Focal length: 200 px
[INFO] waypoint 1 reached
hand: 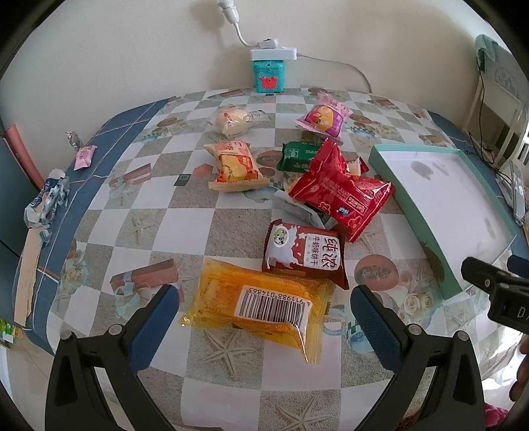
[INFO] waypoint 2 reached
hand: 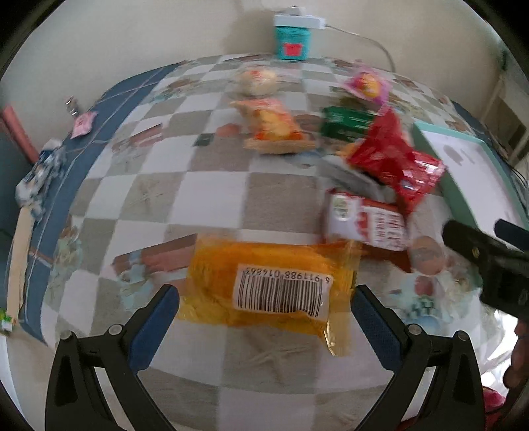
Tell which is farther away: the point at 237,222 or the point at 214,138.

the point at 214,138

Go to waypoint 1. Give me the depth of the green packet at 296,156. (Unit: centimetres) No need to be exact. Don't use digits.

twenty-four centimetres

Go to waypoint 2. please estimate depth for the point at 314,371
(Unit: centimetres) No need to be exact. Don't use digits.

eleven centimetres

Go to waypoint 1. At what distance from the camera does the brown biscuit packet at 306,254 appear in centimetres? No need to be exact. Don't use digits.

seventeen centimetres

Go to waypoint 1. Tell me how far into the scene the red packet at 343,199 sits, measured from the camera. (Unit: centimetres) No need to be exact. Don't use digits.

seventeen centimetres

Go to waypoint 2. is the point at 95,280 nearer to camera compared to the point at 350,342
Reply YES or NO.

NO

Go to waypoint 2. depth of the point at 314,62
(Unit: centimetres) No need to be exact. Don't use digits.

thirty-five centimetres

